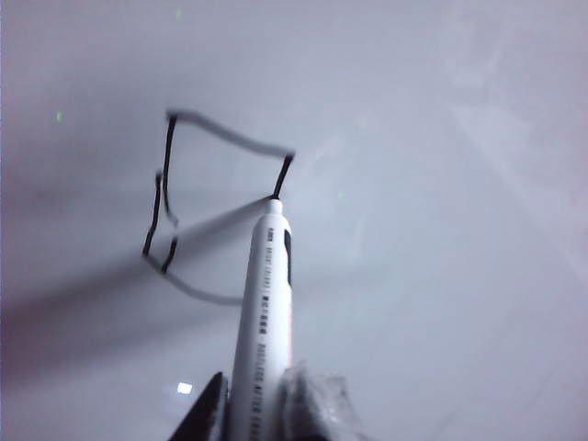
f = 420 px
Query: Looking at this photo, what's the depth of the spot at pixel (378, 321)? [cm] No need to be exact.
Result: 22 cm
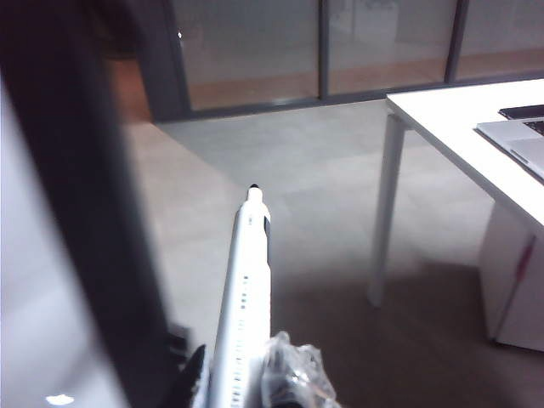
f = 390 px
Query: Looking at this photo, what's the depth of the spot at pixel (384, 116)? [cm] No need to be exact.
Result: 290 cm
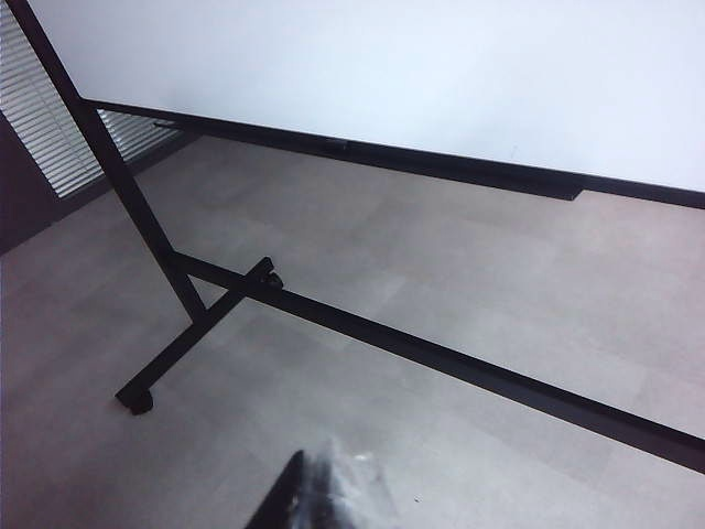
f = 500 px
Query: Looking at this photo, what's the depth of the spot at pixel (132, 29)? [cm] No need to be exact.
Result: 67 cm
